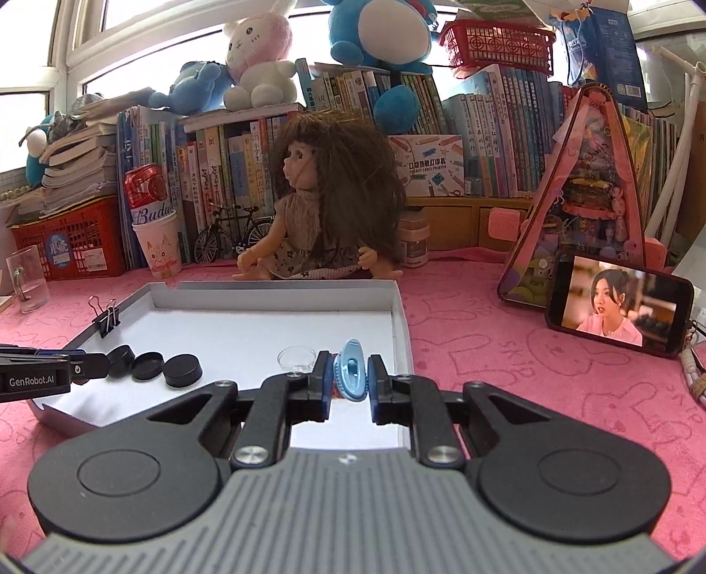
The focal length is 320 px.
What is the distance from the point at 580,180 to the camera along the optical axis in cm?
26.4

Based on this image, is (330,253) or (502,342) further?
(330,253)

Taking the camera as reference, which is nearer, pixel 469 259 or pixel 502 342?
pixel 502 342

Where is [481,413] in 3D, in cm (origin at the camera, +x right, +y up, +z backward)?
(3.3, -3.2, -7.2)

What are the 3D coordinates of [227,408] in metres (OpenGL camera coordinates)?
(-0.032, -0.033, -0.077)

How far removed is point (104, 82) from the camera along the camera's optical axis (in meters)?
0.595

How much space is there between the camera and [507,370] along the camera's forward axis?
239 mm

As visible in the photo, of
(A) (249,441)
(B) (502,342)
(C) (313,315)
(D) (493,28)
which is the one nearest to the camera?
(A) (249,441)

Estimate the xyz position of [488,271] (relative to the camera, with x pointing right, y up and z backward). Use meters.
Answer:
(0.197, 0.013, -0.437)

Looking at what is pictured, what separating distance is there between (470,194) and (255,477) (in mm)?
507

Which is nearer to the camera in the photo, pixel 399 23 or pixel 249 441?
pixel 249 441

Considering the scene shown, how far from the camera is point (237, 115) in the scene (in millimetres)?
473

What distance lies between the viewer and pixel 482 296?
0.367 metres

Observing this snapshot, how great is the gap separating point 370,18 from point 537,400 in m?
0.575

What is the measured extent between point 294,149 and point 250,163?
0.159 meters

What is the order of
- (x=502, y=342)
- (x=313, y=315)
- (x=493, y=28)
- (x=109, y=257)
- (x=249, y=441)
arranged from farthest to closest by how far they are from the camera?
(x=109, y=257) → (x=493, y=28) → (x=313, y=315) → (x=502, y=342) → (x=249, y=441)

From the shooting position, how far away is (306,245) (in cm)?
44.0

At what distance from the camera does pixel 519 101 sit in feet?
1.466

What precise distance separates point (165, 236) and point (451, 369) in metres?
0.448

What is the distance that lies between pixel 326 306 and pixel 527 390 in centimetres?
21.5

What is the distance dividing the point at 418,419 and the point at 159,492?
57mm

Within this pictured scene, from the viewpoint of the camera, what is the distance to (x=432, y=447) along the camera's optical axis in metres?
0.059

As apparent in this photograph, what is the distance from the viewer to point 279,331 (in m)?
0.313
